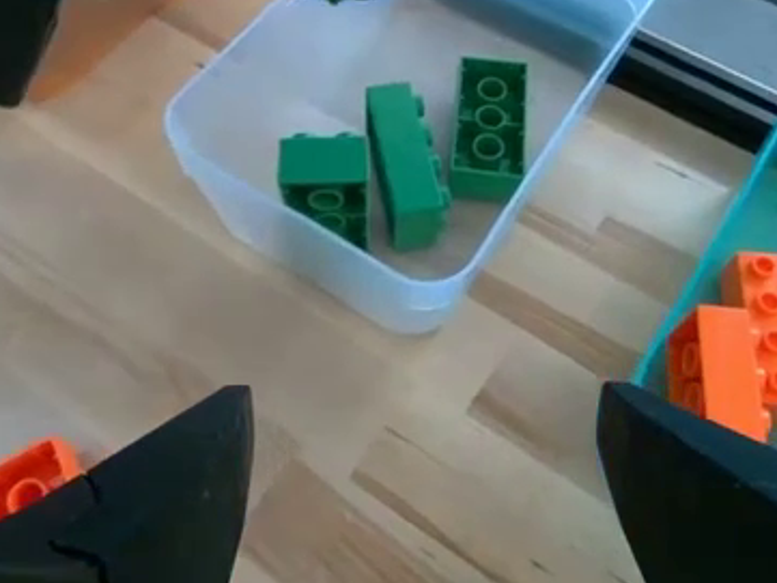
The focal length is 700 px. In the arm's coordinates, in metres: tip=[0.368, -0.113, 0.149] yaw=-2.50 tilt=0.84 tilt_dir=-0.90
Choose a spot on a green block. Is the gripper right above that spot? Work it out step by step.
Green block: pixel (491, 104)
Where the gripper would land: (412, 547)
Offset right in the image ≈ 0.040 m
Offset up in the image ≈ 0.184 m
Image right, in the arm's axes = (cos(yaw), sin(yaw)) = (cos(-2.50), sin(-2.50)) = (-0.801, -0.598)
Image up, in the arm's axes = (-sin(yaw), cos(yaw)) = (0.598, -0.801)
Move = offset right × image right + offset up × image up = 0.040 × (-0.801, -0.598) + 0.184 × (0.598, -0.801) = (0.078, -0.171) m
Goal = tip + move = (0.368, -0.113) + (0.078, -0.171) = (0.446, -0.284) m
Length of the move = √(0.078² + (-0.171)²) = 0.188 m
Lined up (within 0.02 m)? 0.188 ≥ 0.02, so no
